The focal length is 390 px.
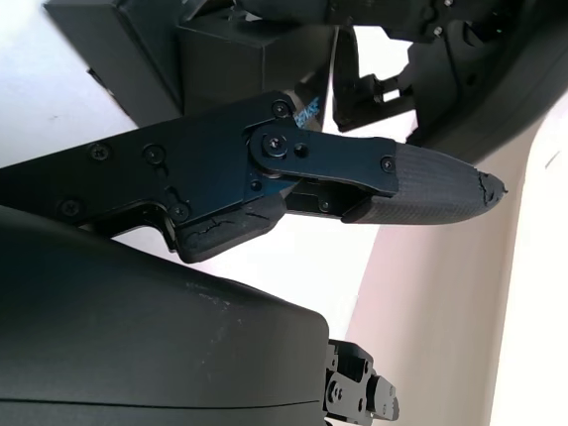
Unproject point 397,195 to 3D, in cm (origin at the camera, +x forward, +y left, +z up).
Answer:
(9.1, -2.7, 0.4)

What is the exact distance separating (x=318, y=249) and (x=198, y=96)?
1.158ft

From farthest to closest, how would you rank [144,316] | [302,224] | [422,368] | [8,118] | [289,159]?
[422,368]
[302,224]
[8,118]
[289,159]
[144,316]

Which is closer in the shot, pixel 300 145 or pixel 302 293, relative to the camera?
pixel 300 145

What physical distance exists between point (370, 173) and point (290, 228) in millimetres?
323

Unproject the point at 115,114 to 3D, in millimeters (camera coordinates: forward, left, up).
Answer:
(188, 79, 47)

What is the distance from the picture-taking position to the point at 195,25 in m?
0.155

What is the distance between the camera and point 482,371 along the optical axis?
24.43 inches

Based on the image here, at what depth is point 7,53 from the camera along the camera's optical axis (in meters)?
0.146

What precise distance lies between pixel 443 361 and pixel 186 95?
647mm

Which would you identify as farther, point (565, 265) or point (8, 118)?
point (565, 265)

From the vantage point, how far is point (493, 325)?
0.648 meters

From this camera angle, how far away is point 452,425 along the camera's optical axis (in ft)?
1.972

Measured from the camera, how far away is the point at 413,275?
2.398ft

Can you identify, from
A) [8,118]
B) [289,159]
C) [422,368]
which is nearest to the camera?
[289,159]

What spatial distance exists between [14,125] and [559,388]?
2.573 ft

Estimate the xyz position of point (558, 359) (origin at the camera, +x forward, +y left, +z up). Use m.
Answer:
(0.627, -0.464, -0.247)

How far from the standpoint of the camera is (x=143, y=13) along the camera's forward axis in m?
0.144

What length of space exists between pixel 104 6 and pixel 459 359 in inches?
27.43

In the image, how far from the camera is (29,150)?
159 mm

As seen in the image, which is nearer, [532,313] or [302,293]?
[302,293]

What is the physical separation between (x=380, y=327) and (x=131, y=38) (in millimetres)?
668

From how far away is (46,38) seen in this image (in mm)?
156
